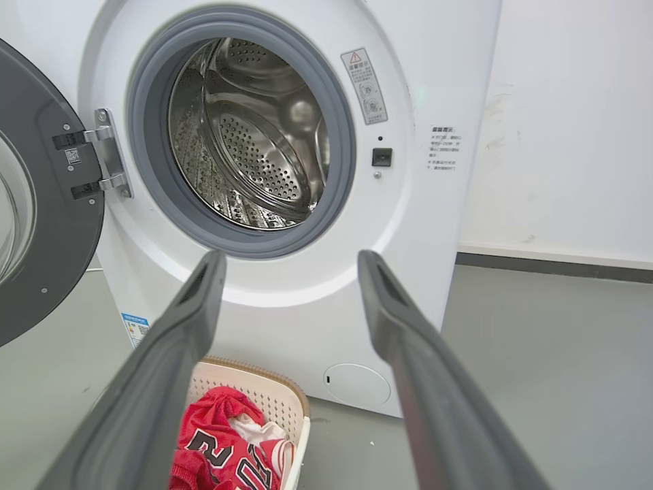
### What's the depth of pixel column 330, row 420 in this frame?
Approximately 62.7cm.

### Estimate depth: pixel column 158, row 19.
I'd estimate 38.5cm.

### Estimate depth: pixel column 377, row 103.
Roughly 38.0cm.

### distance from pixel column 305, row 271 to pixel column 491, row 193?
Approximately 68.8cm.

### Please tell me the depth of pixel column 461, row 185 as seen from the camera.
About 38.4cm.

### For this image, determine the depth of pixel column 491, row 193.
It's about 97.1cm away.

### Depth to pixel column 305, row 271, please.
Estimated at 51.1cm.

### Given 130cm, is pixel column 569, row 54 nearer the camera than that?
yes

